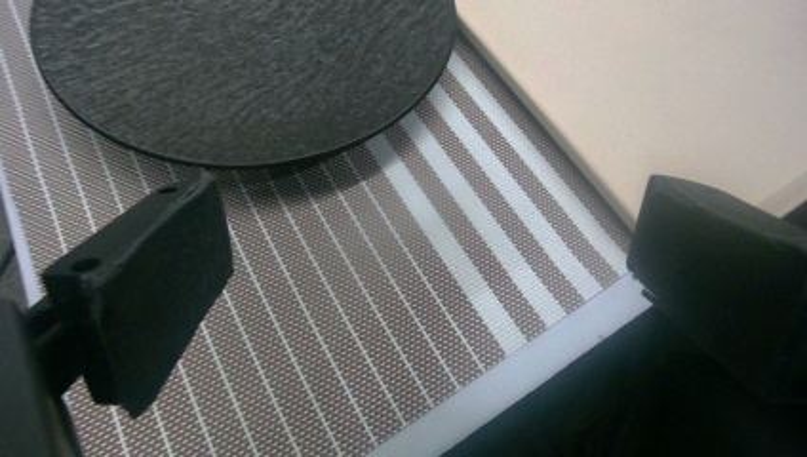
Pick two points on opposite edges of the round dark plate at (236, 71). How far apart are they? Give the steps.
Actual size ≈ 17.3 cm
Edge pixels: (48, 84), (433, 84)
Apparent size = 433 - 48 = 385 px
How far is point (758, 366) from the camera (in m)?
0.067
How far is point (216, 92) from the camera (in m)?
0.203
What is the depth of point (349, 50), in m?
0.218
